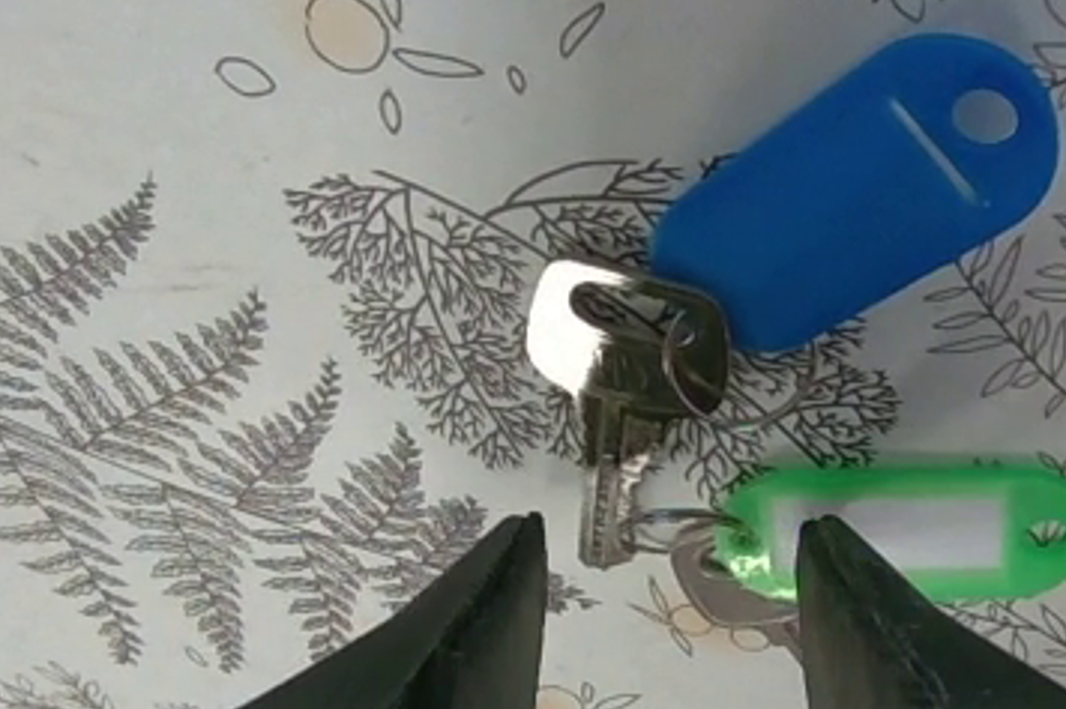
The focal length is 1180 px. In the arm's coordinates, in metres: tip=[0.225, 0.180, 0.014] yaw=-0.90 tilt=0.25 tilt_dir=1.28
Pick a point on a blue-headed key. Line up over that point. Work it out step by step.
Blue-headed key: at (923, 151)
Spot straight below the gripper: (683, 485)
Gap right in the image ≈ 0.024 m
Gap up in the image ≈ 0.055 m
Image right, in the arm's axes = (cos(yaw), sin(yaw)) = (cos(-0.90), sin(-0.90)) = (0.622, -0.783)
Image up, in the arm's axes = (-sin(yaw), cos(yaw)) = (0.783, 0.622)
Move = gap right * image right + gap up * image up = 0.024 * (0.622, -0.783) + 0.055 * (0.783, 0.622) = (0.058, 0.015) m
Target = tip + move = (0.225, 0.180) + (0.058, 0.015) = (0.283, 0.195) m
Length of the move = sqrt(0.058^2 + 0.015^2) = 0.060 m
Lined up before moving (within 0.02 m)? 0.060 >= 0.02, so no
